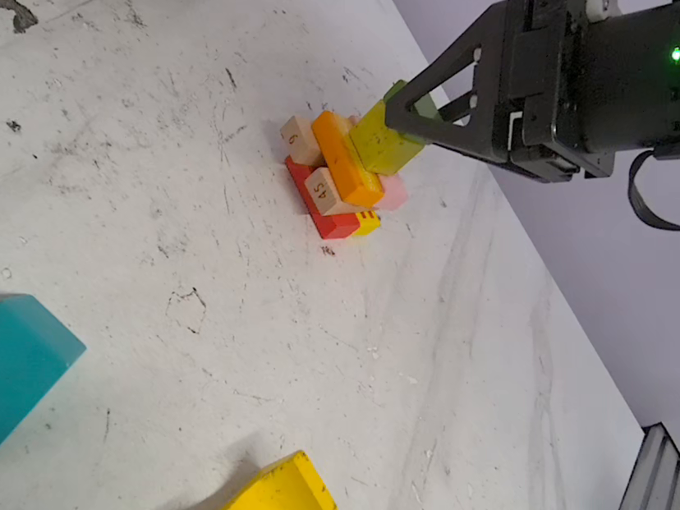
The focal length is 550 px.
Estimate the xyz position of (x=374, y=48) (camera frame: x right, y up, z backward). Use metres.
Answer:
(0.030, 0.204, -0.642)

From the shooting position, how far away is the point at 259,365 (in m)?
0.274

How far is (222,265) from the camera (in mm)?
292

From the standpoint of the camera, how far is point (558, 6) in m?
0.276

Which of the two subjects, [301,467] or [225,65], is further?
[225,65]

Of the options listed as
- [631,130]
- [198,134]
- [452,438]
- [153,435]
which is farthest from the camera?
[452,438]

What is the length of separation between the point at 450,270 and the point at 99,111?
322mm

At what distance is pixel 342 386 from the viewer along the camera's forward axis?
31.5cm

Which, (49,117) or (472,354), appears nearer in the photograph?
(49,117)

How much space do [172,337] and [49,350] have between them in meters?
0.078

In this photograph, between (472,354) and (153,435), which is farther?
(472,354)

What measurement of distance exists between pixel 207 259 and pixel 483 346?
0.909 ft

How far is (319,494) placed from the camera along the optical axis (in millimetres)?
221

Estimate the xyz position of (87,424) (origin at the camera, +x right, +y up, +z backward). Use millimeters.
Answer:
(-95, -59, -191)

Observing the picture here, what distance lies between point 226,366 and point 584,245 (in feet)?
1.981

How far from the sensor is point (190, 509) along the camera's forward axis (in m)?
0.206

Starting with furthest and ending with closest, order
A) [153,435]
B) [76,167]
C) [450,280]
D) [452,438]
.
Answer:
[450,280] > [452,438] > [76,167] > [153,435]

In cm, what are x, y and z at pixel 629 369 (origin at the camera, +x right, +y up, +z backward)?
(34.9, -13.8, -74.5)

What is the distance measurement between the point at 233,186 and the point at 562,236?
54.0 cm

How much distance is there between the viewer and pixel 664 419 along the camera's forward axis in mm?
740

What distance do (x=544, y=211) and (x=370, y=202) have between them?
456 millimetres

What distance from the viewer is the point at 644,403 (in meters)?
0.746

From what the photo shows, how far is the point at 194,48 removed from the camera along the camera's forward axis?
1.238 feet
